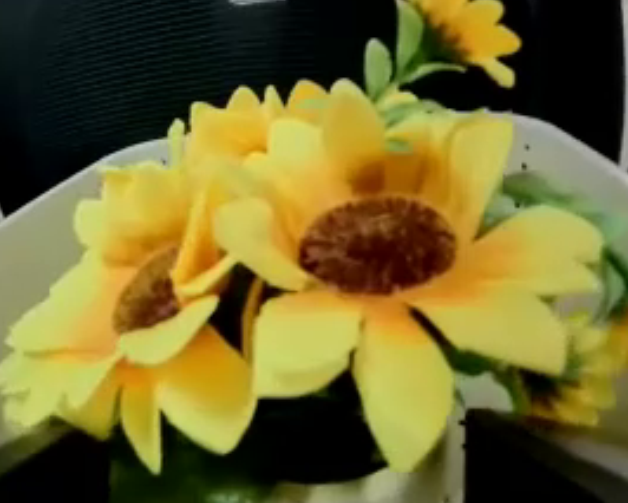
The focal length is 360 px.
I'd like the distance from the camera to the spot at (20, 31). (in centimetres) That's 20.6 cm.
I want to know how far the spot at (100, 237) is from the camera. (in centimetres) Approximately 9.2 cm.
Tell me how far into the scene the spot at (135, 244) sits, measured from the camera. (in centimetres) I'd say 9.2 cm.
How far into the scene is the spot at (185, 83), counting from the camera? (in centimetres) It's 22.6 cm away.
If I drew a straight line from the spot at (20, 31) to the spot at (100, 237), how long would it be? (in centimetres) roughly 27.5 cm
